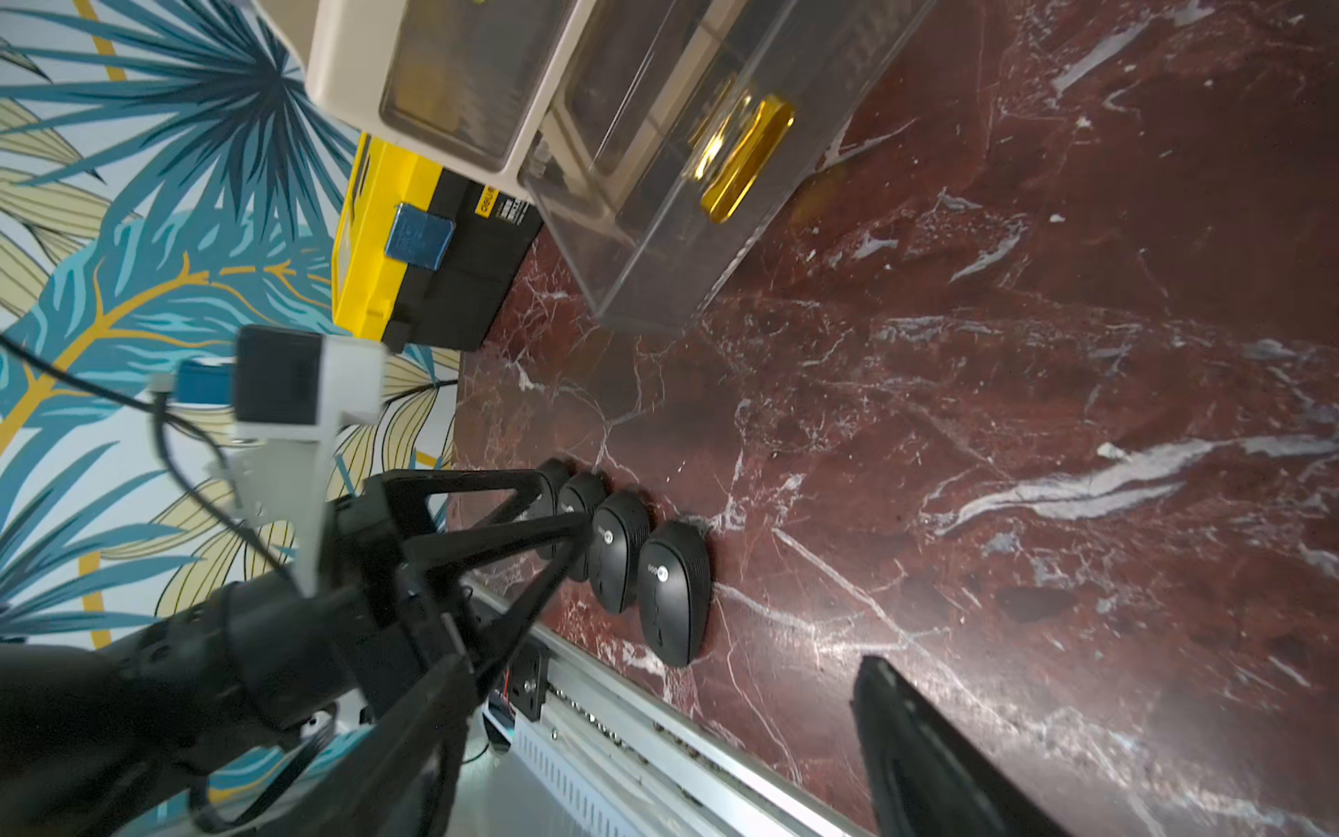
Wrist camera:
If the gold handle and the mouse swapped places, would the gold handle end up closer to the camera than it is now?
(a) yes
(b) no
b
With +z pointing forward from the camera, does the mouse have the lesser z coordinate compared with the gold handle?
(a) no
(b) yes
a
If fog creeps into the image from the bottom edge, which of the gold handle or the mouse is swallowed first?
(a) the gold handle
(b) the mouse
b
